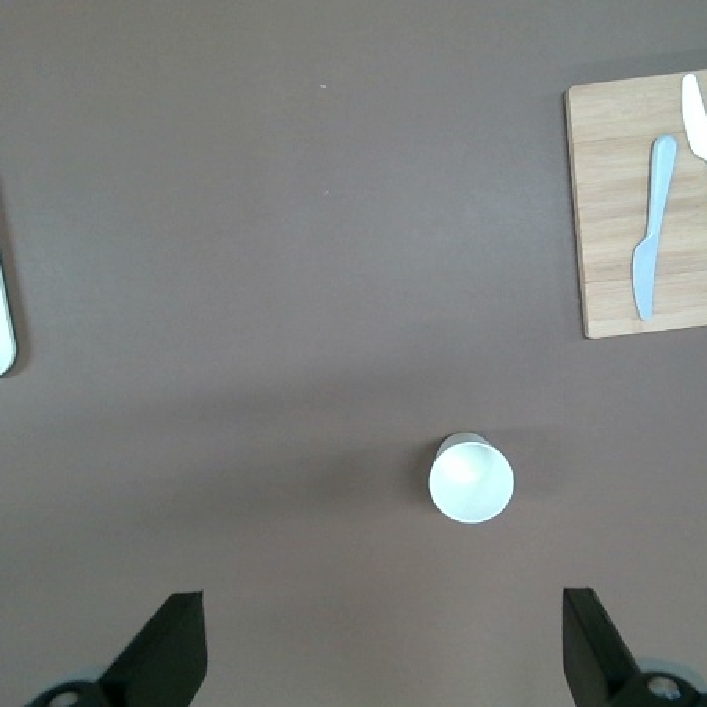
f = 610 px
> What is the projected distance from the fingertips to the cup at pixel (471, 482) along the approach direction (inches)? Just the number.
15.0
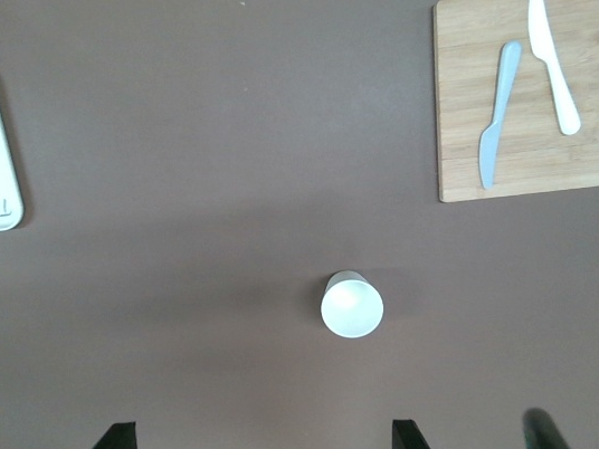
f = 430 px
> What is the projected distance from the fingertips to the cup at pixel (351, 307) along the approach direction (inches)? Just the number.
14.8
